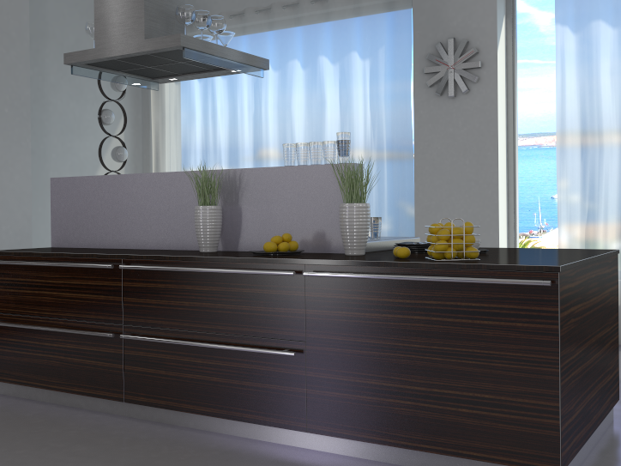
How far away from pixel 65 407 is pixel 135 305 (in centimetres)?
82

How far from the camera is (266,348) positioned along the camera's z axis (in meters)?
3.46

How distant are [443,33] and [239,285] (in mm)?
3830

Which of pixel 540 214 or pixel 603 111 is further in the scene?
pixel 540 214

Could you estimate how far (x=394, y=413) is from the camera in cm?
314

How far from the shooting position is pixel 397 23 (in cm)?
674

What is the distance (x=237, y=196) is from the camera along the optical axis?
13.5 ft

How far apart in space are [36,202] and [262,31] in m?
2.77

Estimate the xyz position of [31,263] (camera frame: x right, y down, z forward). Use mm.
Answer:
(-1543, 166, 4199)

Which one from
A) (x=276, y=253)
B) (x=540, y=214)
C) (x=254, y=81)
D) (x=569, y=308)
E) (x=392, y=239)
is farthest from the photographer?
(x=254, y=81)

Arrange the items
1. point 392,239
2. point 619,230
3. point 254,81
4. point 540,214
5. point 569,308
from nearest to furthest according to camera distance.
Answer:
point 569,308, point 392,239, point 619,230, point 540,214, point 254,81

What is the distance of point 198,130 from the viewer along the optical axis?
797 centimetres

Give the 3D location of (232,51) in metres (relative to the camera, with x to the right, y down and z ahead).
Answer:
(-0.50, -1.15, 4.78)

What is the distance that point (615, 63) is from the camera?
5.83m

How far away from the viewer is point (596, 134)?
5959 mm

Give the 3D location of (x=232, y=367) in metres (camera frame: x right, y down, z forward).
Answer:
(-0.36, 0.63, 3.56)

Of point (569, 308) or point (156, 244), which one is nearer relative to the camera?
point (569, 308)

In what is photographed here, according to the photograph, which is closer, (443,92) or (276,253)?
(276,253)

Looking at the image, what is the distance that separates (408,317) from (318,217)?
932 mm

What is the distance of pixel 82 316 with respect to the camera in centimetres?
407

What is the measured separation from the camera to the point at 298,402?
338 cm

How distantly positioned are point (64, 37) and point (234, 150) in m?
2.03

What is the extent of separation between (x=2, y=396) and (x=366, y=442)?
241 cm
